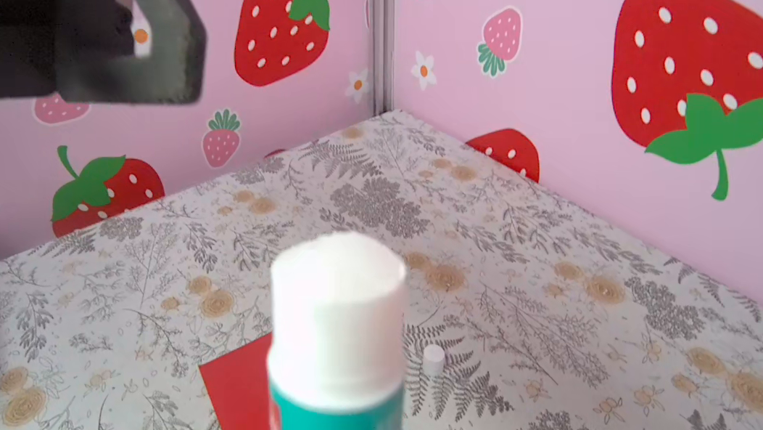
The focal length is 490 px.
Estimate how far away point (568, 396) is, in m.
0.450
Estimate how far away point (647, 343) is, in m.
0.491
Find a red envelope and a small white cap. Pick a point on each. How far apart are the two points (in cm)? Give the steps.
Red envelope: pixel (236, 376), depth ≈ 48.7 cm
Small white cap: pixel (337, 364), depth ≈ 6.1 cm
Difference across the image ≈ 16.6 cm
Depth difference = 48.7 - 6.1 = 42.6 cm
Distance = √(difference across the image² + depth difference²) = √(16.6² + 42.6²) = 45.7 cm
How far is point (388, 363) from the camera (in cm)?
6.3
